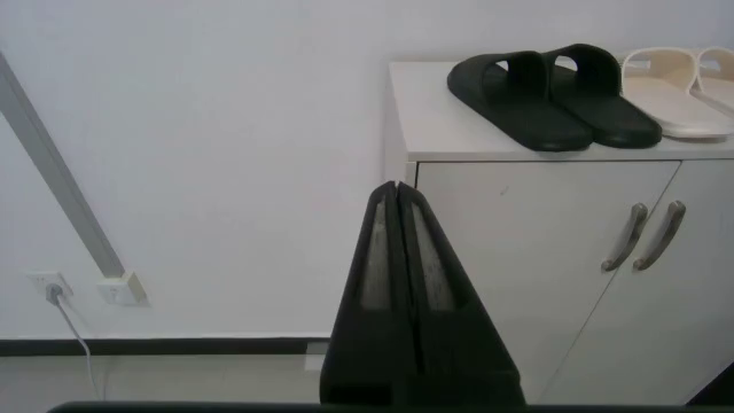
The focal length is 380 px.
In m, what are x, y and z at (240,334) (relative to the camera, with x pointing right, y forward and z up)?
(-0.342, 1.010, -0.339)

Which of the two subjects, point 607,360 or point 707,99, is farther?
point 607,360

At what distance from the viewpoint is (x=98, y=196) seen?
72.7cm

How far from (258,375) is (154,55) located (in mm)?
814

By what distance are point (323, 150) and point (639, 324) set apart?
0.57 m

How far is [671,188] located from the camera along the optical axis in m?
0.39

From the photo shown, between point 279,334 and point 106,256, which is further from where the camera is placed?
point 279,334

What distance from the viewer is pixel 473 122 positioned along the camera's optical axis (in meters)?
0.40

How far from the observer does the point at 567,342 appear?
0.56 m

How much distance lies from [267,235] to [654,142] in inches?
26.41

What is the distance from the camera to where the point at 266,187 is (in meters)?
0.73

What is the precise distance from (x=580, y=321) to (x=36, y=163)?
0.93 m

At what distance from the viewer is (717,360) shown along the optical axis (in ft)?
2.00

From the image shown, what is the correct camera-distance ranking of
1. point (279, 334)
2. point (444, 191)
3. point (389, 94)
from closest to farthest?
point (444, 191) < point (389, 94) < point (279, 334)

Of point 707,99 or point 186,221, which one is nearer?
point 707,99

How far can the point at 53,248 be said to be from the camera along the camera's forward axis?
800mm

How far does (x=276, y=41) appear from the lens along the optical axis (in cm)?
57.4

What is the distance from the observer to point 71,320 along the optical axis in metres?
0.95

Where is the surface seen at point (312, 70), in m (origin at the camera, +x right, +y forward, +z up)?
(-0.086, 0.602, 0.224)

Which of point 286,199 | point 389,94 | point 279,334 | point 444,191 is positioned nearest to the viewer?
point 444,191

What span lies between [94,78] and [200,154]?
0.19m

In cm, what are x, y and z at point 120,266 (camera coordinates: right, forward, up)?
(-55.5, 83.8, -13.0)

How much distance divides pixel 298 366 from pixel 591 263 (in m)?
0.82
